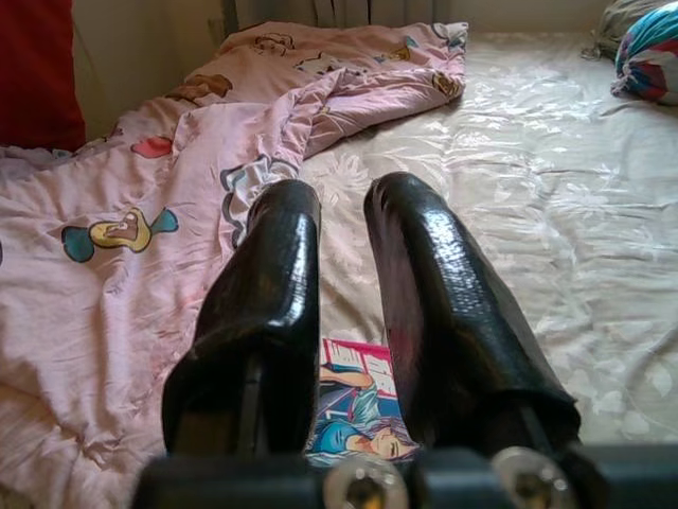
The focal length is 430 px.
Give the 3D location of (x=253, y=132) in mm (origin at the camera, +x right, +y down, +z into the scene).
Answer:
(-130, -193, 687)

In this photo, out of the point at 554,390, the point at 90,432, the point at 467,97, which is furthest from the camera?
the point at 467,97

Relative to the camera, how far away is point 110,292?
0.440 metres

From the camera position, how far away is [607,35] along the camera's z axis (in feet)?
3.446

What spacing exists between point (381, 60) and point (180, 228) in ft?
2.582

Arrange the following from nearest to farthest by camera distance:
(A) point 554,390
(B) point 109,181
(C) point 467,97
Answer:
1. (A) point 554,390
2. (B) point 109,181
3. (C) point 467,97

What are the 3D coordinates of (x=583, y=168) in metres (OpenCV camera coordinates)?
(0.401, -0.133, 0.672)

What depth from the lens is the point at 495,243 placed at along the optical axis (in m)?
0.533

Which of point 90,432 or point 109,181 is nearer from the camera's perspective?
point 90,432

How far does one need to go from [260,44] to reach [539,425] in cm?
127.3

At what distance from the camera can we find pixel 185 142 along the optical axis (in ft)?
2.113

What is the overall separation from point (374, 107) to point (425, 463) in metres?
0.793

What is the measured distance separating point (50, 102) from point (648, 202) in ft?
3.271

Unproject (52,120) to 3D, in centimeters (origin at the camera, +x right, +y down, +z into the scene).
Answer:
(-52.3, -24.2, 78.6)

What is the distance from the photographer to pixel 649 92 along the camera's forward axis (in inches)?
32.66

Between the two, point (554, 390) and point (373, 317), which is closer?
point (554, 390)

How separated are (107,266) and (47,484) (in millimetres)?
223

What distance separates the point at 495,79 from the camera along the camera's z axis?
0.992m

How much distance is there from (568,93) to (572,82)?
0.261ft

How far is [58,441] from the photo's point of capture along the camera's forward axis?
1.074 ft

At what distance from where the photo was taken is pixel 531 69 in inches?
41.00

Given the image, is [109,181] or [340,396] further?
[109,181]

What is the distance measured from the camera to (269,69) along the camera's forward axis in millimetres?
1013
